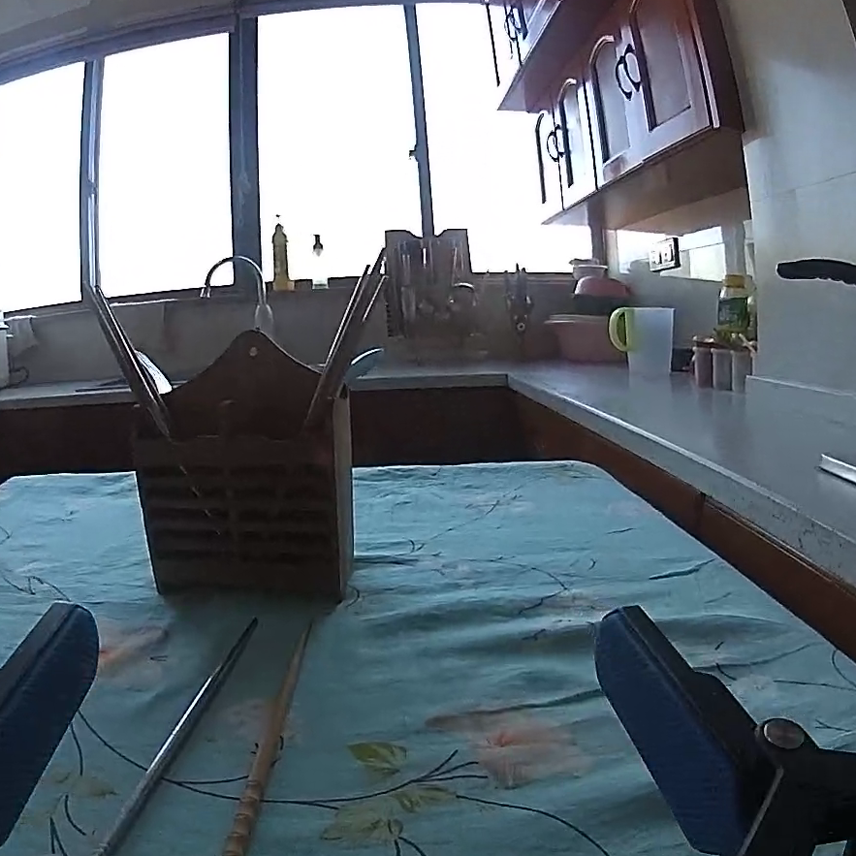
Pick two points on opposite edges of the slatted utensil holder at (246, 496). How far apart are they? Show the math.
Real span ~ 18.7 cm
Opposite edges: (240, 336), (245, 589)
Apparent span = sqrt((245 - 240)**2 + (589 - 336)**2) = 253 px
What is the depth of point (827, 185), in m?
0.554
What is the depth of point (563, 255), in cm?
200.8
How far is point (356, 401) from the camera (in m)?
1.433
